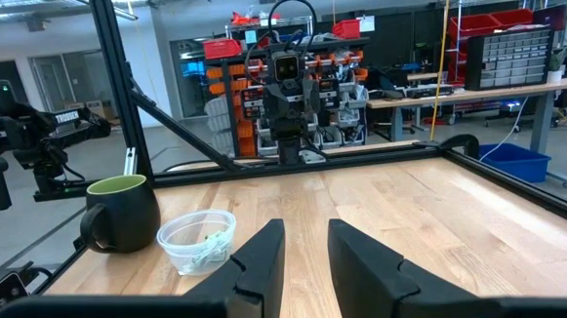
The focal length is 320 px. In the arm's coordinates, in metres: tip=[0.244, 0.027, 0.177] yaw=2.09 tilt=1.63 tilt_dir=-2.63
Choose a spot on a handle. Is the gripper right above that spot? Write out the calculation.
Handle: at (95, 227)
Where the gripper would land: below the picture
Error right in the picture ≈ -0.269 m
Error up in the picture ≈ 0.284 m
Picture right, in the arm's axes = (cos(yaw), sin(yaw)) = (cos(2.09), sin(2.09)) = (-0.496, 0.868)
Picture up, in the arm's axes = (-sin(yaw), cos(yaw)) = (-0.868, -0.496)
Move = error right · picture right + error up · picture up = -0.269 · (-0.496, 0.868) + 0.284 · (-0.868, -0.496) = (-0.113, -0.374) m
New position = tip + move = (0.244, 0.027) + (-0.113, -0.374) = (0.131, -0.347) m
Distance to move = √((-0.113)² + (-0.374)²) = 0.391 m
Lined up (within 0.02 m)? 0.391 ≥ 0.02, so no
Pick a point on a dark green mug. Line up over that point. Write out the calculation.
Dark green mug: at (119, 225)
Where the gripper would land: below the picture
Error right in the picture ≈ -0.248 m
Error up in the picture ≈ 0.306 m
Picture right, in the arm's axes = (cos(yaw), sin(yaw)) = (cos(2.09), sin(2.09)) = (-0.496, 0.868)
Picture up, in the arm's axes = (-sin(yaw), cos(yaw)) = (-0.868, -0.496)
Move = error right · picture right + error up · picture up = -0.248 · (-0.496, 0.868) + 0.306 · (-0.868, -0.496) = (-0.143, -0.367) m
New position = tip + move = (0.244, 0.027) + (-0.143, -0.367) = (0.101, -0.340) m
Distance to move = √((-0.143)² + (-0.367)²) = 0.394 m
Lined up already (within 0.02 m)? 0.394 ≥ 0.02, so no
